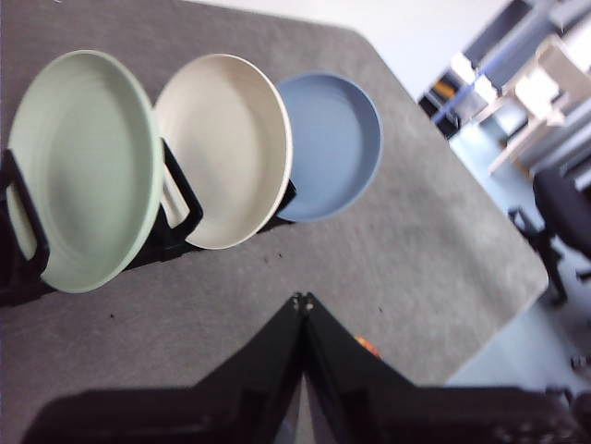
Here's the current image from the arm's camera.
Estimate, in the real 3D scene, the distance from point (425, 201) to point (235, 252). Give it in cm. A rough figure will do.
44
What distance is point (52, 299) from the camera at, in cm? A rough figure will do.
39
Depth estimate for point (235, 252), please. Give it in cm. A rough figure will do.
52
